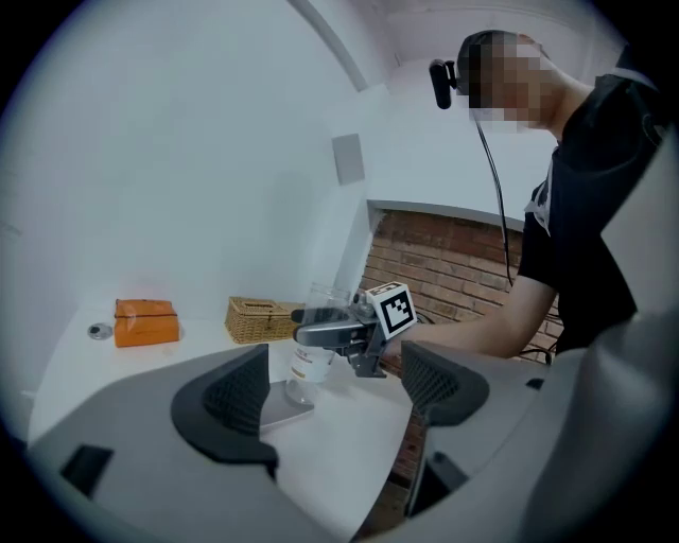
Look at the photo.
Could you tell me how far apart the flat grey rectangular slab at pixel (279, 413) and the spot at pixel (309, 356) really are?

5.3 in

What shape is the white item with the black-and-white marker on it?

Like a cube

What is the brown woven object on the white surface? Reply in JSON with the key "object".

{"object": "basket"}

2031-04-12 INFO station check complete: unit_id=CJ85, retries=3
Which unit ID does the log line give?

The log line gives the unit ID as CJ85.

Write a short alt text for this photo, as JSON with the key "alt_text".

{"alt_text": "Fisheye view past dark gripper jaws of a person in a black shirt using a hand-held gripper at a white table"}

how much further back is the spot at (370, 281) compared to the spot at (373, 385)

15.4 in

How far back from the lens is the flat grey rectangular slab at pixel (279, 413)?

8.4 in

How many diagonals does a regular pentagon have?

A regular pentagon has five diagonals.

